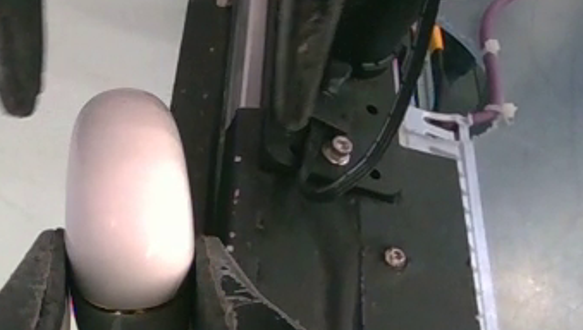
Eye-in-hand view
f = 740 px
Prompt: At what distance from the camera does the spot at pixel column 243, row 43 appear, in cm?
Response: 38.8 cm

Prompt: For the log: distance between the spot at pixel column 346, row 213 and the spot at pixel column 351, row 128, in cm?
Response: 4.4 cm

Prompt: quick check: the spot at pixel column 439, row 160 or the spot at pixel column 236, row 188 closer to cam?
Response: The spot at pixel column 236, row 188

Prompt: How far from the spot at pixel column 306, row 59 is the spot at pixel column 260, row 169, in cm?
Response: 21.3 cm

